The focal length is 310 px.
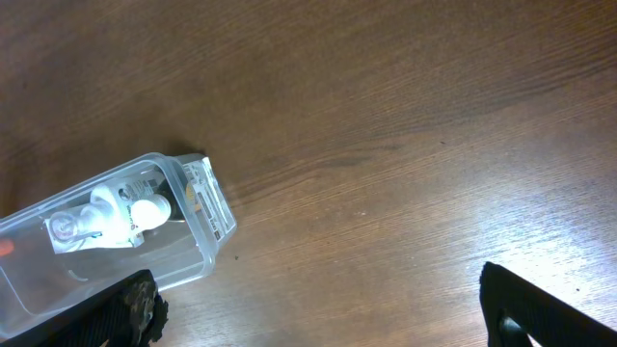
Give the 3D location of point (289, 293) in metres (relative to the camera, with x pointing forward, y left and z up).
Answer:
(0.412, 0.021, -0.160)

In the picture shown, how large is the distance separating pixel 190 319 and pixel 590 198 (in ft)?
1.696

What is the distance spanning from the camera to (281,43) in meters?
0.350

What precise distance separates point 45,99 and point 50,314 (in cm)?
33.6

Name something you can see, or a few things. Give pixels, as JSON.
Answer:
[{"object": "container", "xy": [198, 247]}]

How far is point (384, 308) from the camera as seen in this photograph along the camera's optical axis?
0.393 m

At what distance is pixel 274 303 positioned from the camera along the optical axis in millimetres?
419

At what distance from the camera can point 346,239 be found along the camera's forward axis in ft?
1.256

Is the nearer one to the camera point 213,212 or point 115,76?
point 213,212

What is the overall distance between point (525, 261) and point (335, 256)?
0.712ft

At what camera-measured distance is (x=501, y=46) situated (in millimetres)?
314

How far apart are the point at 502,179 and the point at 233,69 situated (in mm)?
326

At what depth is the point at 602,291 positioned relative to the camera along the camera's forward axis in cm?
34.4

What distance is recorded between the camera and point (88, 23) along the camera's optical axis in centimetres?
38.6

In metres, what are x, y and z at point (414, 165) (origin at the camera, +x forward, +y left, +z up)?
(0.352, -0.122, 0.008)

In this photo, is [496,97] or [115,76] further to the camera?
[115,76]

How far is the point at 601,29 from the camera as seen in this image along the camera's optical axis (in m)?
0.298
